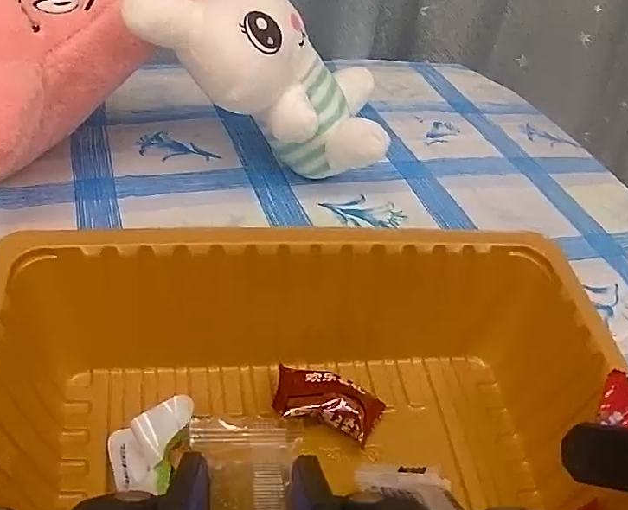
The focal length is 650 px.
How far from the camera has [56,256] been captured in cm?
26.3

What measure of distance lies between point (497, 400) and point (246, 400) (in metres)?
0.129

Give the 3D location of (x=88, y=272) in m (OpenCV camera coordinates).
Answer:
(-0.097, 0.007, 0.269)

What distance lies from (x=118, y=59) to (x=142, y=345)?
20.0 cm

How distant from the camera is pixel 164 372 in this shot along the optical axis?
0.980 feet

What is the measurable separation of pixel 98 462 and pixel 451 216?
0.297m

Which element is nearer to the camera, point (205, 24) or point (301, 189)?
point (205, 24)

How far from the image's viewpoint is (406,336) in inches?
12.69

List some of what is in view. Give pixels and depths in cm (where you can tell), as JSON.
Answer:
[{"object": "dark red candy", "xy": [328, 404], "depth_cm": 28.2}, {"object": "pink plush", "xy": [28, 59], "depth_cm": 35.3}, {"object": "gold plastic tray", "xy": [272, 282], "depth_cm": 29.1}, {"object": "white rabbit plush", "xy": [279, 59], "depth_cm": 38.9}, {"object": "clear-wrapped candy", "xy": [244, 481]}]

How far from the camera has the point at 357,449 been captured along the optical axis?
11.19 inches

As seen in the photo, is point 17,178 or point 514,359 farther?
point 17,178

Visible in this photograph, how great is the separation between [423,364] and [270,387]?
0.273ft

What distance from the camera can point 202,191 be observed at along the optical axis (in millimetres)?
433

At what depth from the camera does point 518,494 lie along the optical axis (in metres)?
0.278

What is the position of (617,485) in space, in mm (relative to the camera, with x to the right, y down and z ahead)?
(94, 68, 173)

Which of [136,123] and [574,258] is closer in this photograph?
[574,258]

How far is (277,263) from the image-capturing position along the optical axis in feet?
0.942

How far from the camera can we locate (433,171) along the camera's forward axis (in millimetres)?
502
